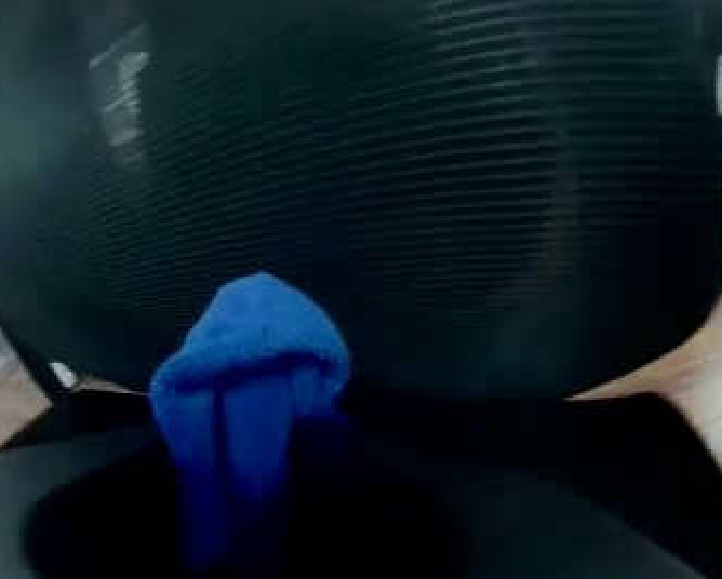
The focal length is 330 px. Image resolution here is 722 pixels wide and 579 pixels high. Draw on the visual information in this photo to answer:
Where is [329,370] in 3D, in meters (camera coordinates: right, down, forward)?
(-0.008, 0.024, 0.095)

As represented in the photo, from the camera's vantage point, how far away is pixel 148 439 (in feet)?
0.21

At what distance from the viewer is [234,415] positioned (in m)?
0.08

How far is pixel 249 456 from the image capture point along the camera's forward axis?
81mm

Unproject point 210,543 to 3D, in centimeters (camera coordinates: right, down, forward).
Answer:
(-3.6, 7.4, 7.4)

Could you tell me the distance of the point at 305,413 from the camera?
0.294 ft

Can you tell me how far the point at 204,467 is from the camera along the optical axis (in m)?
0.07

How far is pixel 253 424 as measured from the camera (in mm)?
82

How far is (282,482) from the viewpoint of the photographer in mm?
84

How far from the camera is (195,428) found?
7.3 cm

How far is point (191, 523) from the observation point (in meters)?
0.07
